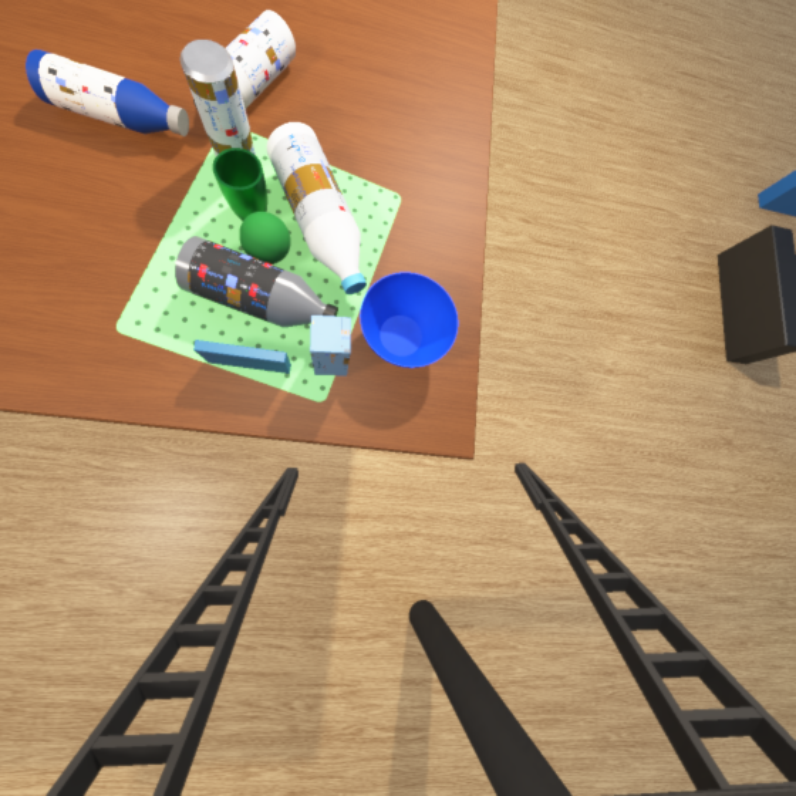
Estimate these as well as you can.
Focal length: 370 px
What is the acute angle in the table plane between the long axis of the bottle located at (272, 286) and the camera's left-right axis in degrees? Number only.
18

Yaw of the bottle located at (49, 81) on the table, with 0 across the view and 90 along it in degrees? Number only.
12

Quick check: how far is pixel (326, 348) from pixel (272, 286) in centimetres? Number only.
11

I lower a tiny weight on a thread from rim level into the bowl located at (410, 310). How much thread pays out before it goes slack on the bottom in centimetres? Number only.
6

